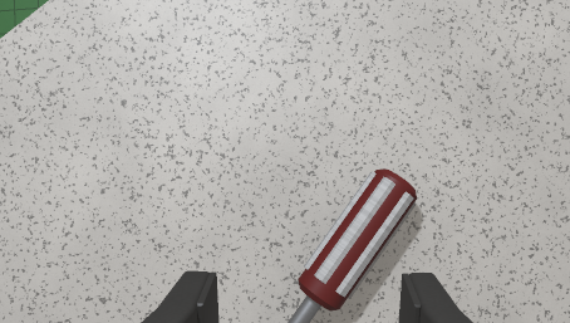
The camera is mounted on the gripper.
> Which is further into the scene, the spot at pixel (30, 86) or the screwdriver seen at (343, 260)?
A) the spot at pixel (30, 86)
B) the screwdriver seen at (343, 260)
A
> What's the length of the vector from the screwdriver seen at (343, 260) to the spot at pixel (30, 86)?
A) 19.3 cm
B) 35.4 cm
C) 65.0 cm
A
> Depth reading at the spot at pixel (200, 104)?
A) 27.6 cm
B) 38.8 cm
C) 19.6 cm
A
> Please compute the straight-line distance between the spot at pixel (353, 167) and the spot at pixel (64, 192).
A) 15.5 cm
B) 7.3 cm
A
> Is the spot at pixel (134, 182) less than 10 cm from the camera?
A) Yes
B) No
B
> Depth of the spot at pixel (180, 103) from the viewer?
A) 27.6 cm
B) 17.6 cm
A
